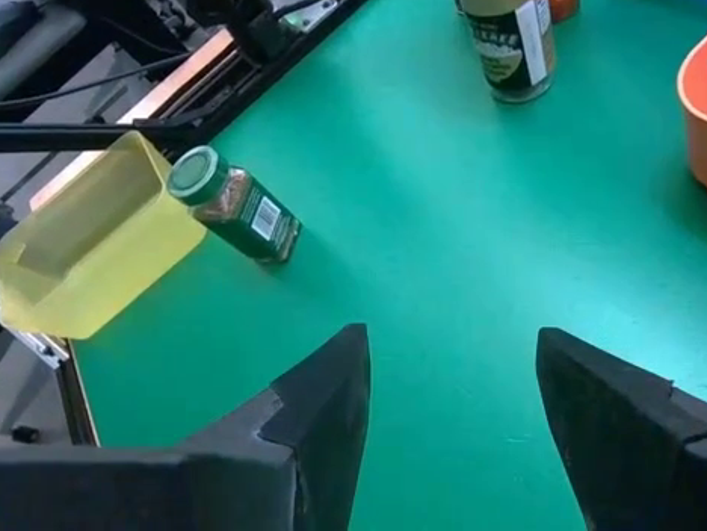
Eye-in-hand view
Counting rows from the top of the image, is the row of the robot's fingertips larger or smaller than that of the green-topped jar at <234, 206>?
The row number is larger for the robot's fingertips.
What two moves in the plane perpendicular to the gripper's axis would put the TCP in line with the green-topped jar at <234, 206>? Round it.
It's 0.14 metres left and 0.03 metres down in the gripper's frame.
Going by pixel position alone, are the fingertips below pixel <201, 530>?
No.
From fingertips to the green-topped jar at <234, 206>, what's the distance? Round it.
0.29 metres in a straight line.
